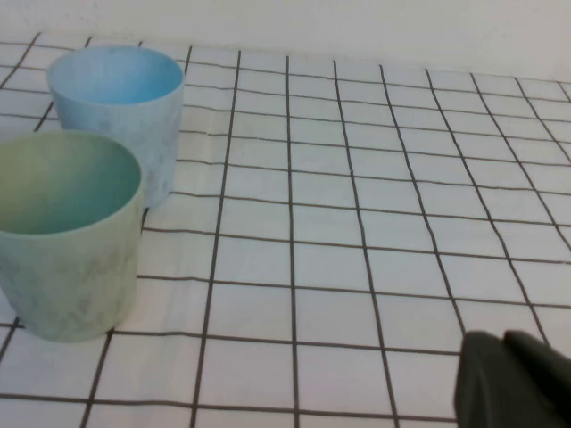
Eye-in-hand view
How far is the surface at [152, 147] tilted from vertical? 6°
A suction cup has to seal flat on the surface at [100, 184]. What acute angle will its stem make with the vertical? 81°
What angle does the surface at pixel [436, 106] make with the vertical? 90°
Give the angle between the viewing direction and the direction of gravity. 50°
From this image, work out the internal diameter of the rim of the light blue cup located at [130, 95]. 7.3 centimeters
